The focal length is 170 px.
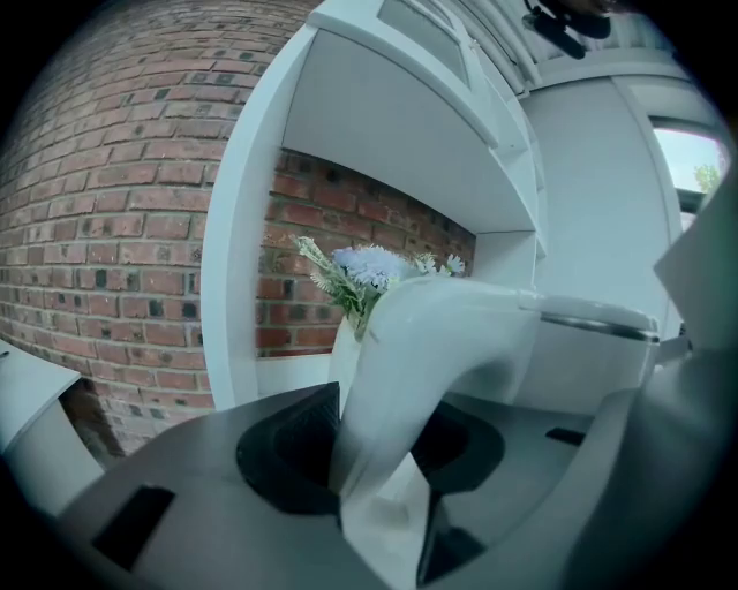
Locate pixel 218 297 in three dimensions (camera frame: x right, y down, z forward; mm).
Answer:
(-83, 1, 79)

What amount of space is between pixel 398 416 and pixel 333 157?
0.422 meters

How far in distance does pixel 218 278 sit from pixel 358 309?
0.479ft

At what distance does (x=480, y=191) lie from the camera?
33.3 centimetres

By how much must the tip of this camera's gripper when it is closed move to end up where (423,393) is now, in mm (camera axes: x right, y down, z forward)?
(12, -17, -52)

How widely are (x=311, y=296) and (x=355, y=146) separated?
340mm

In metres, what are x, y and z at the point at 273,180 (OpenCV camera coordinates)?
(-0.212, -0.259, 0.319)

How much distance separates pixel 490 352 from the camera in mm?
60

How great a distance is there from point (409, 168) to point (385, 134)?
0.108 m

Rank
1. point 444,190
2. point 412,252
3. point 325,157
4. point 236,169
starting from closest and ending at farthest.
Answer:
point 236,169, point 325,157, point 444,190, point 412,252

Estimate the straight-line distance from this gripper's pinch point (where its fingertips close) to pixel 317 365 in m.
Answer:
0.319

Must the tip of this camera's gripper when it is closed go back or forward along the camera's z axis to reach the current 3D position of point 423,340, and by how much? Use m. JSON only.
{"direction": "back", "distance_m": 0.052}

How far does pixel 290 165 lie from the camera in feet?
1.075

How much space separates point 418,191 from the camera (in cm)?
40.7

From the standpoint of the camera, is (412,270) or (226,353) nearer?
(226,353)

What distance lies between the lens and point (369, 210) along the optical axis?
0.454 meters

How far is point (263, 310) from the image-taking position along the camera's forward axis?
1.191 feet

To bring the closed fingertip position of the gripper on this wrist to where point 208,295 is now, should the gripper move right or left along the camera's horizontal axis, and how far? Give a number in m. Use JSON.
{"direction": "left", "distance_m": 0.095}

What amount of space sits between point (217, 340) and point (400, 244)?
52.2 cm

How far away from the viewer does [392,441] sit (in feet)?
0.194

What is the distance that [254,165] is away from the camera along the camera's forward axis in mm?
99

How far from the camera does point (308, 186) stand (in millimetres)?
360

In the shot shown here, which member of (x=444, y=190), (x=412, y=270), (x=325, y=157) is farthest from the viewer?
(x=444, y=190)

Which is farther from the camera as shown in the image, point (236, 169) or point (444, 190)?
point (444, 190)

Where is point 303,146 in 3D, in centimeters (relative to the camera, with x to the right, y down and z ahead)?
(-12.7, -29.2, 26.7)

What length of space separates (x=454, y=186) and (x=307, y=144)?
33.0cm

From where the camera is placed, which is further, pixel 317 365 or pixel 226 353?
pixel 317 365
